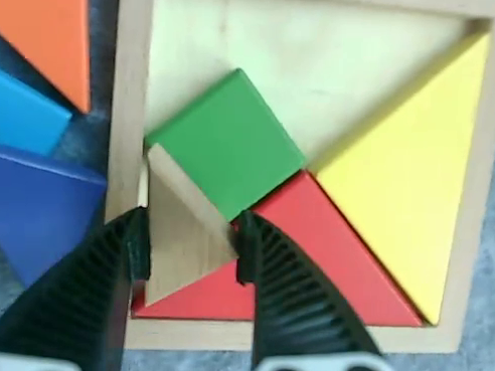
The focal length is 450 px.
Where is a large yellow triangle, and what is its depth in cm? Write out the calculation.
Location: (394, 179)
Endpoints: (333, 155), (463, 179)
Size in pixels = sqrt((463 - 333)^2 + (179 - 155)^2) = 132 px
Actual size ≈ 4.4 cm
Depth = focal length * actual size / size in pixels = 450 * 4.4 / 132 = 15.0 cm
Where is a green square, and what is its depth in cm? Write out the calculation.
Location: (227, 139)
Endpoints: (191, 103), (263, 196)
Size in pixels = sqrt((263 - 191)^2 + (196 - 103)^2) = 118 px
Actual size ≈ 3.5 cm
Depth = focal length * actual size / size in pixels = 450 * 3.5 / 118 = 13.3 cm
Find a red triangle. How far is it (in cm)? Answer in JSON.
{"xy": [299, 208], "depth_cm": 13.8}
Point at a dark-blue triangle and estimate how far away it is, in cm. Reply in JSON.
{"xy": [37, 203], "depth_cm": 12.5}
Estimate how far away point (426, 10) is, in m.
0.137
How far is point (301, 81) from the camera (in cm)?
14.1
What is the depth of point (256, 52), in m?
0.138
